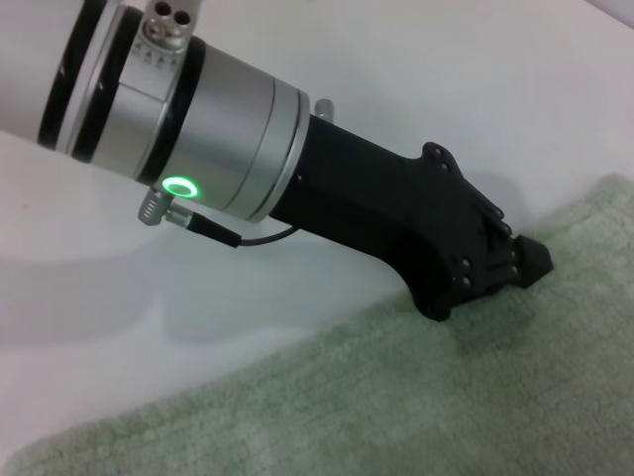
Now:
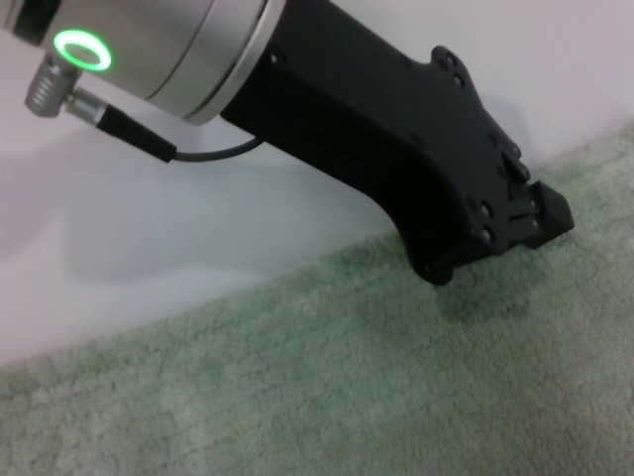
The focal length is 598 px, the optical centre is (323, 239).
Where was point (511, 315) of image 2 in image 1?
[500, 352]
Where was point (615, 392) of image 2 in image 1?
[585, 406]
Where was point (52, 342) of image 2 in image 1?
[154, 395]
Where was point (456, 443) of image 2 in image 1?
[460, 453]
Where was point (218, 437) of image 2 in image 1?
[280, 458]
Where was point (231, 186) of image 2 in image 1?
[278, 265]
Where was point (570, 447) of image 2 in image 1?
[549, 451]
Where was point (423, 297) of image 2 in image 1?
[430, 342]
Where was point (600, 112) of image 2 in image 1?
[571, 181]
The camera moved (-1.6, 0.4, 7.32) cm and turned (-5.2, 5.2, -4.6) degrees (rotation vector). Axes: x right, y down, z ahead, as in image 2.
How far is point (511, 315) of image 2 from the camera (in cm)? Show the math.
Match in image 1: (500, 352)
Lens distortion: small
With the camera's turn undone = (500, 352) rotated by (5.2, -5.2, 4.6) degrees = (433, 306)
Shift in x = 433 - 511 = -78 px
Pixels from centre = 433 - 323 = 110 px
Depth = (focal length * move right - pixels from centre * move ahead) / shift = (598 * (-1.6) - 110 * 7.32) / (-78) = (-956.8 - 805.2) / (-78) = -1762 / (-78) = 22.6 cm
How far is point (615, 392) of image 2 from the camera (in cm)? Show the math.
Match in image 1: (585, 406)
Lens distortion: small
With the camera's turn undone = (585, 406) rotated by (5.2, -5.2, 4.6) degrees = (507, 361)
Shift in x = 507 - 615 = -108 px
Pixels from centre = 507 - 323 = 184 px
Depth = (focal length * move right - pixels from centre * move ahead) / shift = (598 * (-1.6) - 184 * 7.32) / (-108) = (-956.8 - 1346.88) / (-108) = -2303.68 / (-108) = 21.3 cm
